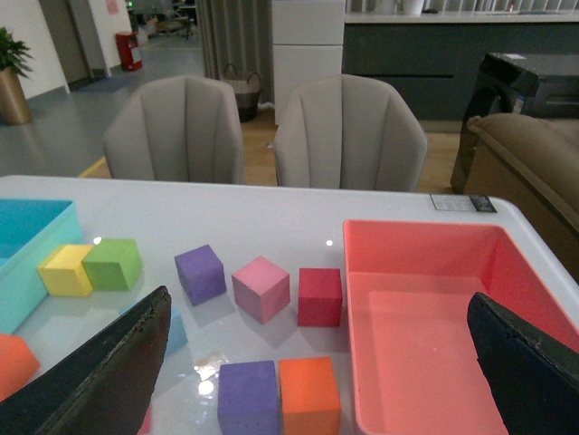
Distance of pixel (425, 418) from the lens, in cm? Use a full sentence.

Seen from the camera, pixel (425, 418) lies at a depth of 40.7 cm.

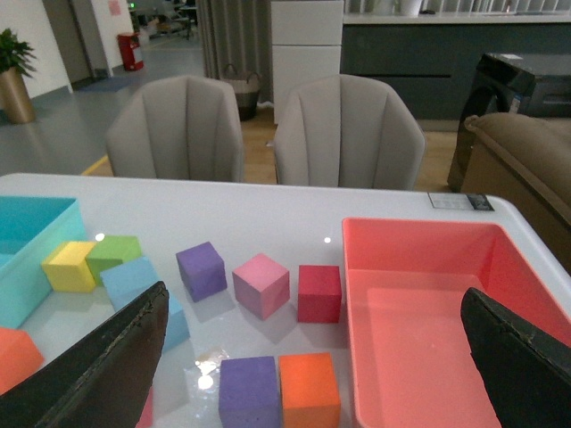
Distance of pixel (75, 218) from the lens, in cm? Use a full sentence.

Seen from the camera, pixel (75, 218) lies at a depth of 62.0 cm.

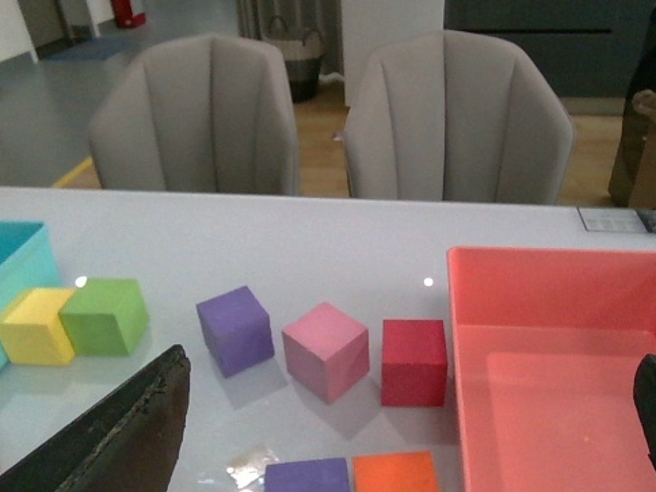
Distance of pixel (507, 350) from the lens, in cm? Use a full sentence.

Seen from the camera, pixel (507, 350) lies at a depth of 57.1 cm.

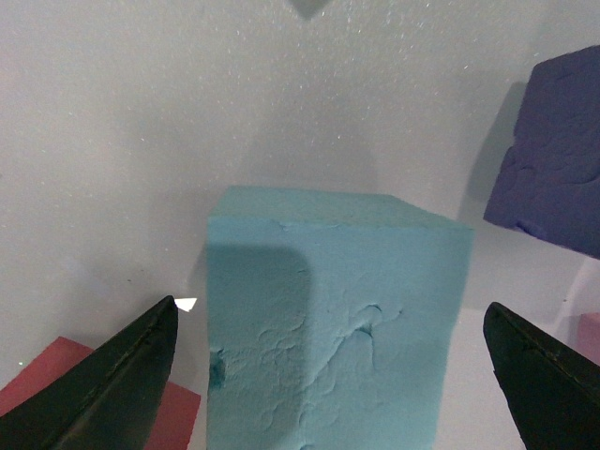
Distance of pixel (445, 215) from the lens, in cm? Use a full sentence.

Seen from the camera, pixel (445, 215) lies at a depth of 14.1 cm.

